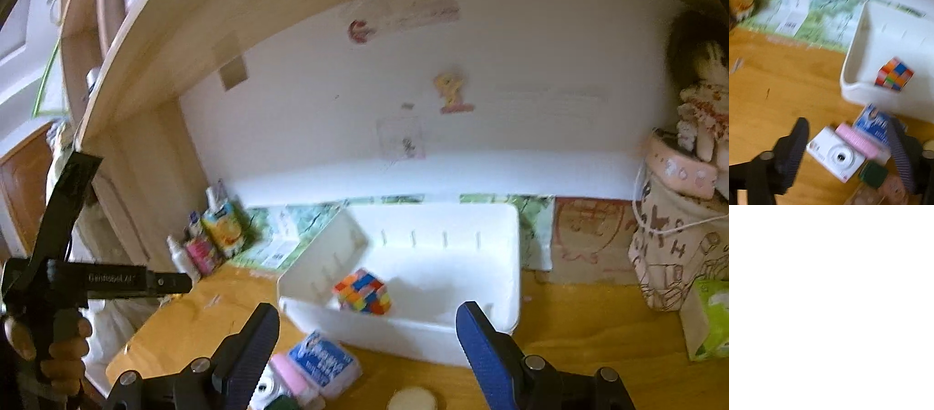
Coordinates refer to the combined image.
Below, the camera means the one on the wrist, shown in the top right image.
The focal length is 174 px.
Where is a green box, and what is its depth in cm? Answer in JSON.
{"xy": [873, 173], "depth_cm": 23.3}
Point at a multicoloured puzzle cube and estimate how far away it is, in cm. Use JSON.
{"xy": [893, 74], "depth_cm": 32.2}
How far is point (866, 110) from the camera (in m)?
0.299
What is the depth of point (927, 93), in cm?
37.9
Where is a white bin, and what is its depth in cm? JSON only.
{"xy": [914, 108], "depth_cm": 29.7}
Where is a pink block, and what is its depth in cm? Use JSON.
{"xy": [857, 139], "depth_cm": 27.7}
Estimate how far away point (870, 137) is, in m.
0.277
